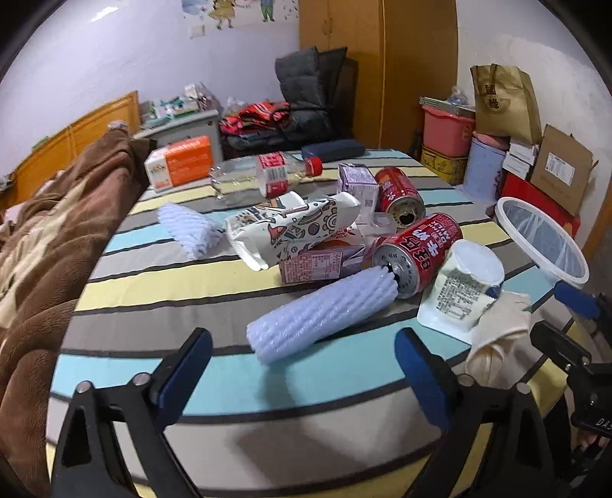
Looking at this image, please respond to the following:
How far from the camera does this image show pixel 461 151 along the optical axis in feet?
2.613

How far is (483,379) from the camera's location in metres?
0.112

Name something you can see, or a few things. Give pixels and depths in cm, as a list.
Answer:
- white foam sleeve [324, 313]: 14.6 cm

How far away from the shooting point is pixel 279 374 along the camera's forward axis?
143 mm

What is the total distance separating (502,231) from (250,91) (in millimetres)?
1519

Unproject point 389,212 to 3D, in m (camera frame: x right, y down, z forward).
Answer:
(0.094, -0.056, 0.242)

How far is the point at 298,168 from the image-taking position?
30.5 cm

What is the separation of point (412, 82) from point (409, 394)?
3.685 feet

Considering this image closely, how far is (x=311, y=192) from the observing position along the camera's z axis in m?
0.329

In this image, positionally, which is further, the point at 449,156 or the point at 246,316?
the point at 449,156

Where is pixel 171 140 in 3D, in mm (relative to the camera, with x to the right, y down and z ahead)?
(-572, -538, 805)

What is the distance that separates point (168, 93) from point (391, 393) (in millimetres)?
1610

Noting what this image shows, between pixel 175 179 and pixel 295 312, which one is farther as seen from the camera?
pixel 175 179

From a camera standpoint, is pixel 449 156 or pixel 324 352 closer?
pixel 324 352

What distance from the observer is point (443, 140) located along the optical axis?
0.791m

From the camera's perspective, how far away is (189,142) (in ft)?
1.213

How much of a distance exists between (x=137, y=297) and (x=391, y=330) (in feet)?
0.765

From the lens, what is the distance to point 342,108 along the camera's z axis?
0.902 meters
